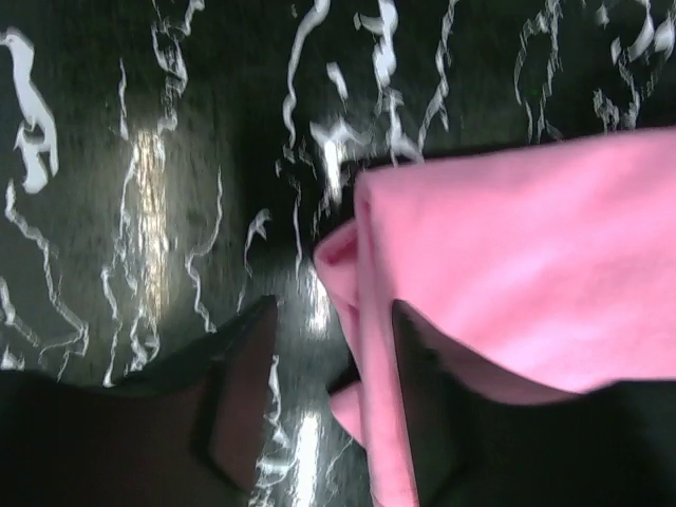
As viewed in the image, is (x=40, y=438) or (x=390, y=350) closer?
(x=40, y=438)

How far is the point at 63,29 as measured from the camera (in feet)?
0.448

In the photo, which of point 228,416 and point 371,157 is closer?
point 228,416

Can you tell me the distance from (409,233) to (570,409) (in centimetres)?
13.2

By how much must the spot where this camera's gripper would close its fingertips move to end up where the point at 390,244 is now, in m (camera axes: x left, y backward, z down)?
(-0.023, -0.022, -0.025)

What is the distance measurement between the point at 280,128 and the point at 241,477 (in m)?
0.121

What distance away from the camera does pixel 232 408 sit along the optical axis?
0.293 feet

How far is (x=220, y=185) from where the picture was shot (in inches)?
6.45

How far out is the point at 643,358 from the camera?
20.9 centimetres

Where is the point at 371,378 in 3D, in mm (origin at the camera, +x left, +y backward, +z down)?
(-14, -185, 54)

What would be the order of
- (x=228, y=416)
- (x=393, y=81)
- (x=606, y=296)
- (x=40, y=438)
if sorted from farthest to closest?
(x=606, y=296) → (x=393, y=81) → (x=228, y=416) → (x=40, y=438)

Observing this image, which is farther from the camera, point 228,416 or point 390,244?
point 390,244

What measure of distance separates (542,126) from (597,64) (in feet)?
0.110

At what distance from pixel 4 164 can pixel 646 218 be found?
0.851 feet

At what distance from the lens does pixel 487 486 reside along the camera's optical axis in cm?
6.2

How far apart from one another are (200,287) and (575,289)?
0.169m

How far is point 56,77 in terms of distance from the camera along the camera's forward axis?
14.1 cm

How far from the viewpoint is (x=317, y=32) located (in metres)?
0.151

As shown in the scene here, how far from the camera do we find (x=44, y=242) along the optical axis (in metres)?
0.159

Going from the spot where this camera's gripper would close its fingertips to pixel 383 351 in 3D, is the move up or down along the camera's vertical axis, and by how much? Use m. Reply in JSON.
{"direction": "down", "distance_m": 0.022}

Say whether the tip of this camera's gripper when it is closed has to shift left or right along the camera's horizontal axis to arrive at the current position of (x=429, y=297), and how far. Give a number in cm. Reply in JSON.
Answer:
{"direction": "right", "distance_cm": 4.0}

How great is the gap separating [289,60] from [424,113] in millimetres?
58

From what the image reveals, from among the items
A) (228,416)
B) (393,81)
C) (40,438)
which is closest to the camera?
(40,438)

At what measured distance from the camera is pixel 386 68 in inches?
6.31

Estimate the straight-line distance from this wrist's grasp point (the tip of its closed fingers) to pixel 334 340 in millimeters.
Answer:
54

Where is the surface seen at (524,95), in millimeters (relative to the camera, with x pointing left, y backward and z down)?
(-79, -175, -69)

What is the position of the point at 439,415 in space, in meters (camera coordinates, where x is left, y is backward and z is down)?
(-0.020, -0.080, 0.031)
